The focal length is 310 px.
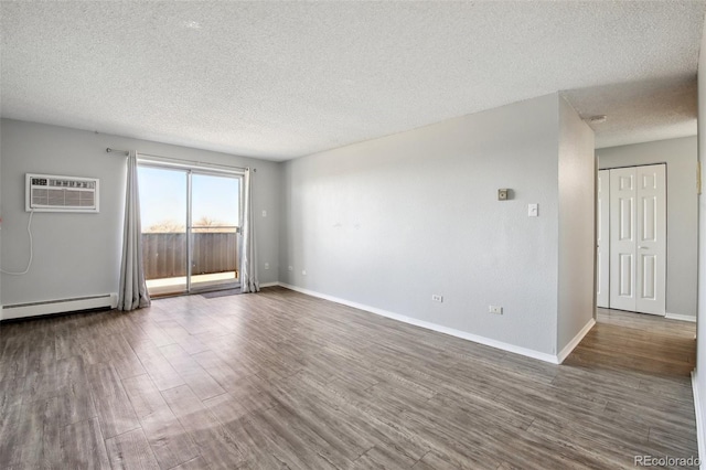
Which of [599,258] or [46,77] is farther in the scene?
[599,258]

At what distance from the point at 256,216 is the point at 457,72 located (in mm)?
4907

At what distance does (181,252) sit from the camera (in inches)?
225

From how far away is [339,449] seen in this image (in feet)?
5.92

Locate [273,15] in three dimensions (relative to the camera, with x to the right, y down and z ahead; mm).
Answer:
(-501, -1373, 1950)

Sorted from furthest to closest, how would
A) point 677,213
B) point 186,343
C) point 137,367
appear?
point 677,213, point 186,343, point 137,367

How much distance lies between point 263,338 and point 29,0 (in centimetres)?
324

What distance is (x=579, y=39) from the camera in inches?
84.6

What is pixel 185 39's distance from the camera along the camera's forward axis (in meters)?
2.23

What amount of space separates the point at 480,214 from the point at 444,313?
1.28 meters

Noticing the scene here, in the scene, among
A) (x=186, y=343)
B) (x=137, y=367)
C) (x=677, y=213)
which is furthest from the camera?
(x=677, y=213)

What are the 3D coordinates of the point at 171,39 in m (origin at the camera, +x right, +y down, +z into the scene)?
(-1.30, -1.40, 2.23)

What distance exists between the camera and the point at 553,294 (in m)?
3.00

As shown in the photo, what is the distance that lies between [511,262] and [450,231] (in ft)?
2.49

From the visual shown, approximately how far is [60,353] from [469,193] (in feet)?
15.1

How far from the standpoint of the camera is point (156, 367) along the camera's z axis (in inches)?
111

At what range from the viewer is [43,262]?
4.29 metres

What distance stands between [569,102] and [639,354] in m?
2.66

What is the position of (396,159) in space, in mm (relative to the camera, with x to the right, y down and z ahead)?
(613, -1063, 4375)

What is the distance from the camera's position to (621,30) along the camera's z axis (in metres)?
2.05

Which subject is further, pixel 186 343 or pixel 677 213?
pixel 677 213

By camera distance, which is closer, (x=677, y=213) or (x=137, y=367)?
(x=137, y=367)

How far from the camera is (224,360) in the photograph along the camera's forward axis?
2.98 metres
